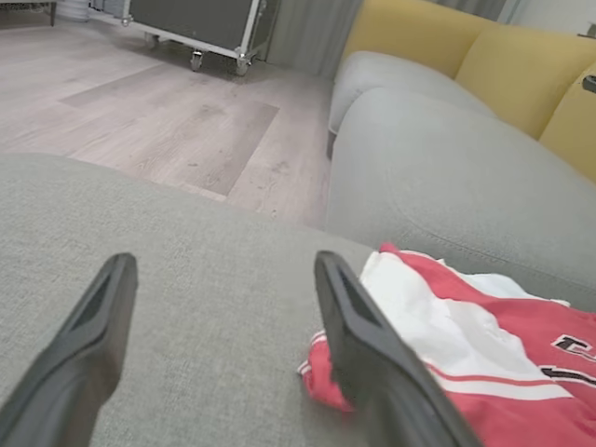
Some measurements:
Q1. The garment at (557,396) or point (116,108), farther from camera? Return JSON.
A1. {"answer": "point (116,108)"}

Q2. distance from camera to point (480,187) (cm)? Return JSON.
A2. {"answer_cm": 76.7}

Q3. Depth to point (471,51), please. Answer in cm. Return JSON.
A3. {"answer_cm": 252.9}

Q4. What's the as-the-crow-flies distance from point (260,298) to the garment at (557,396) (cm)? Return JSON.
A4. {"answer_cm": 17.8}

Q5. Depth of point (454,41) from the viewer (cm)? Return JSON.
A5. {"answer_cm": 256.9}

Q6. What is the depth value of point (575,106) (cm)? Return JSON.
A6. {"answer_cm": 146.7}

